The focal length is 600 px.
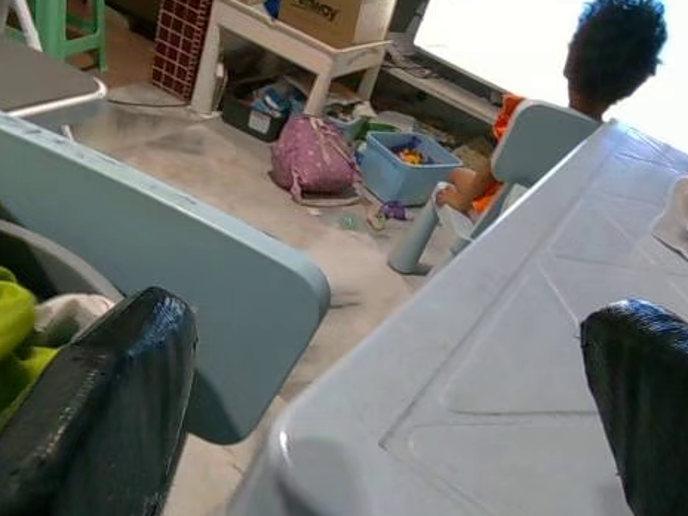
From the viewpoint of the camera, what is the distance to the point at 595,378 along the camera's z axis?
0.101m

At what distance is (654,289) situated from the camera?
0.323 meters

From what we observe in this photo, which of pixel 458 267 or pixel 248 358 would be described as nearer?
pixel 458 267

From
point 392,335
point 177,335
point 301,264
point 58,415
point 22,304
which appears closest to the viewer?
point 58,415

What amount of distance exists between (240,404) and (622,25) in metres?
1.071

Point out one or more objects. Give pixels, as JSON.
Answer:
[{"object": "person", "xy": [619, 43]}]

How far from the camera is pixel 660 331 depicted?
85 millimetres

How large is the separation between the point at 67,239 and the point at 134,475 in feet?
1.393

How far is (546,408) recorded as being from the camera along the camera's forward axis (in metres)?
0.199

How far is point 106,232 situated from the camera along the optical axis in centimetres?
44.5

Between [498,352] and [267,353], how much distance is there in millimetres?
253

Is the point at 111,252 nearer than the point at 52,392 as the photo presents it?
No

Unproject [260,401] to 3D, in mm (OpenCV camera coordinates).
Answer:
(-65, 111, 454)

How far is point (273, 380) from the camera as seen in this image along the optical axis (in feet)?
1.462

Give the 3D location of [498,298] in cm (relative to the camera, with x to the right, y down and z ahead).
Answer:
(6.5, 1.8, 25.0)

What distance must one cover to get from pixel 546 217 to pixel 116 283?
1.033 ft

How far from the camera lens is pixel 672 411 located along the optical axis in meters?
0.077

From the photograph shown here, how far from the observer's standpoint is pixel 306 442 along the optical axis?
15.3 cm
